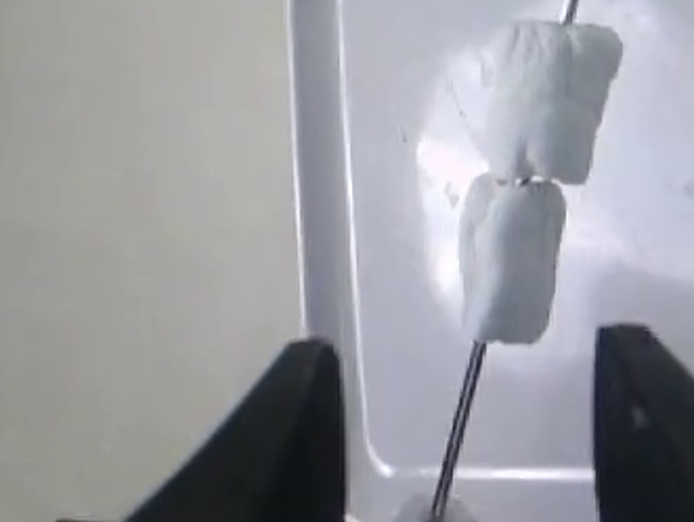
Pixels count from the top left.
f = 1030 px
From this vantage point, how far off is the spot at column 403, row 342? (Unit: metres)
0.314 m or so.
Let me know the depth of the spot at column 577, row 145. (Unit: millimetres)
About 135 mm.
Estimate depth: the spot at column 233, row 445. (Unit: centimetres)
About 9.5 cm from the camera.
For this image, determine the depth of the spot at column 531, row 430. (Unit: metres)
0.275 m from the camera.
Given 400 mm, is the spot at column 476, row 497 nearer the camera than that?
yes
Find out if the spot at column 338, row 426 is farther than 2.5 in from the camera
yes
